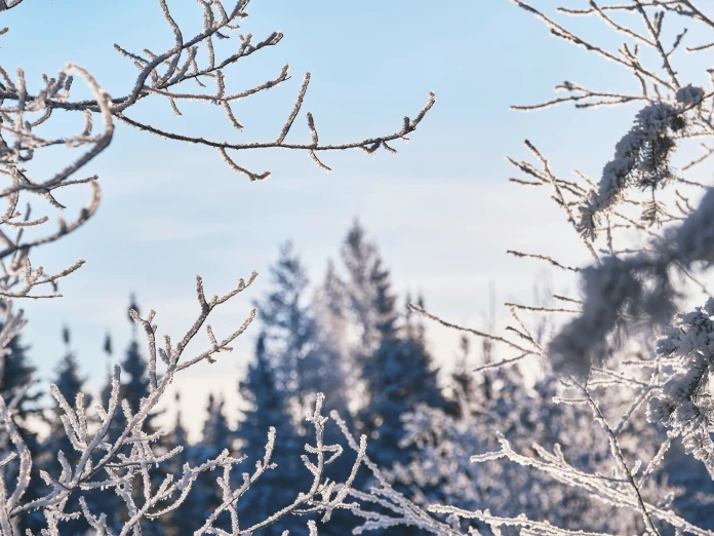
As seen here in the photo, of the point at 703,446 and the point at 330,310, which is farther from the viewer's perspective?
the point at 330,310

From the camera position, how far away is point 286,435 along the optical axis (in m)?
20.5

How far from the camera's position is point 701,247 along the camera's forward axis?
1.43 m

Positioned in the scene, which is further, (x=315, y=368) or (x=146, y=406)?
(x=315, y=368)

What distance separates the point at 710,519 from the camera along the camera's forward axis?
15373 mm

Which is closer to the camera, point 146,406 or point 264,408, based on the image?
point 146,406

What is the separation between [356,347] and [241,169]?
108 feet

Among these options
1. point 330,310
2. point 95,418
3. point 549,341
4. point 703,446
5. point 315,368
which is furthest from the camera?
point 330,310

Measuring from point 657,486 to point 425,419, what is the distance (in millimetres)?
5102

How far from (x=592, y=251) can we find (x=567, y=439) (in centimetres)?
1111

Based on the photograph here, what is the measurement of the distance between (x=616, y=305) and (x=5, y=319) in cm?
609

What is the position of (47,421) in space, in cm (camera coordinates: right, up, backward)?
(-912, -452, -2079)

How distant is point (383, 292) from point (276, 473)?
10.1 meters

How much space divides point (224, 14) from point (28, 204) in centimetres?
104

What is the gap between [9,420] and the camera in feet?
7.08

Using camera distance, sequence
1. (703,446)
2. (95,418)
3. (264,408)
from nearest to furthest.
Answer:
(703,446)
(264,408)
(95,418)

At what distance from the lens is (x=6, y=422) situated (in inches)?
84.8

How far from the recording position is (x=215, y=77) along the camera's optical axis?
2.86 meters

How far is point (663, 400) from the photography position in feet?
8.01

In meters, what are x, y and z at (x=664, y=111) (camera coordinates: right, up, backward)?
(1.06, 0.54, -2.43)

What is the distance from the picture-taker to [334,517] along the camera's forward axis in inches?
752

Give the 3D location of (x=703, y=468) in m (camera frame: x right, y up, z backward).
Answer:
(8.19, -4.75, -16.65)

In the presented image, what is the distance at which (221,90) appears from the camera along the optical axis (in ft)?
9.36
